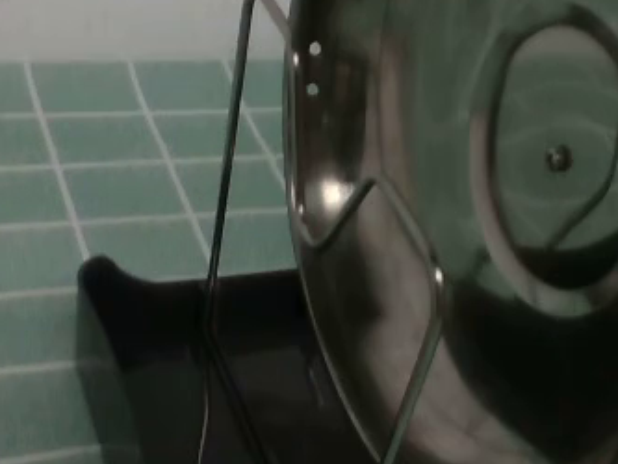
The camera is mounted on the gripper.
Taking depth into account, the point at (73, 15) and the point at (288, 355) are 24.7 cm apart.
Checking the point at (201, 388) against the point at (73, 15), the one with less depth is the point at (201, 388).
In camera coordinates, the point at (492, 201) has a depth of 37.9 cm.
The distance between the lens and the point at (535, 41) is 35.0 cm.
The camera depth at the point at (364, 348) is 42.5 cm.
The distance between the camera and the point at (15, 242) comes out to 49.8 cm.
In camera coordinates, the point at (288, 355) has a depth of 46.6 cm.
